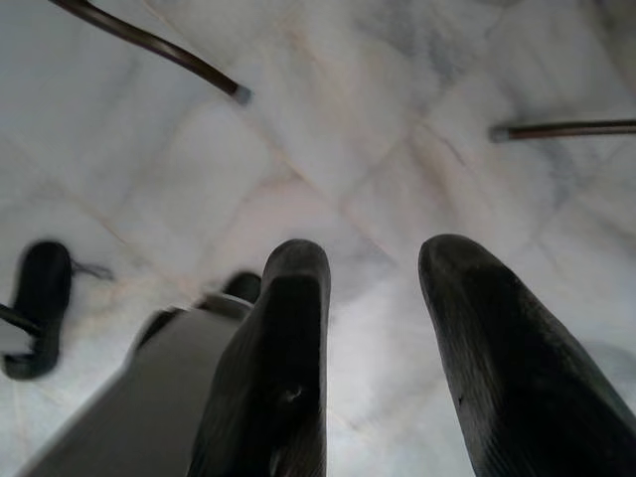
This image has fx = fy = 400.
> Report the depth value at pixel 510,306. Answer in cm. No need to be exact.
approx. 7 cm
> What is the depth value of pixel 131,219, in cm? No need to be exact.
approx. 60 cm
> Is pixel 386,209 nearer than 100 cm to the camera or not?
yep
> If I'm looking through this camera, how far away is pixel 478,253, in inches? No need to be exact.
approx. 3 in
